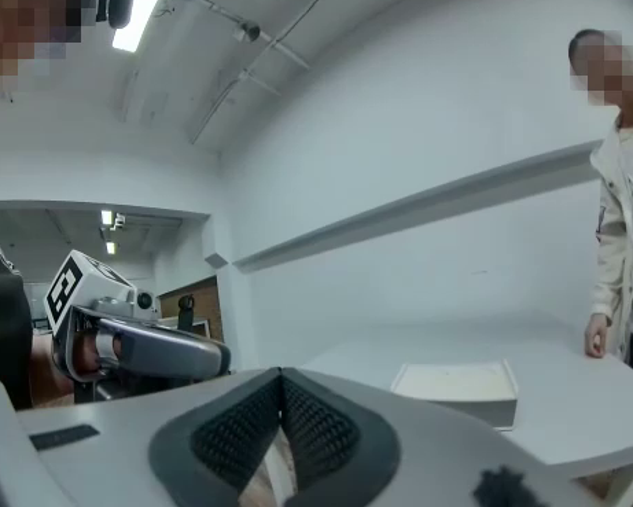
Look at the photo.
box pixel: column 457, row 385
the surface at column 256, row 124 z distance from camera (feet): 7
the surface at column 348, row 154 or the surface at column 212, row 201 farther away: surface at column 212, row 201
